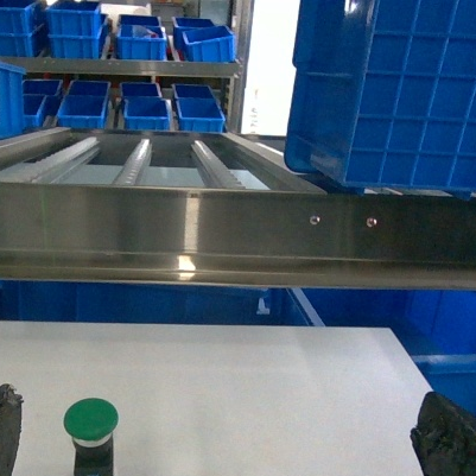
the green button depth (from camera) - 335 millimetres
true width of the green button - 37 millimetres
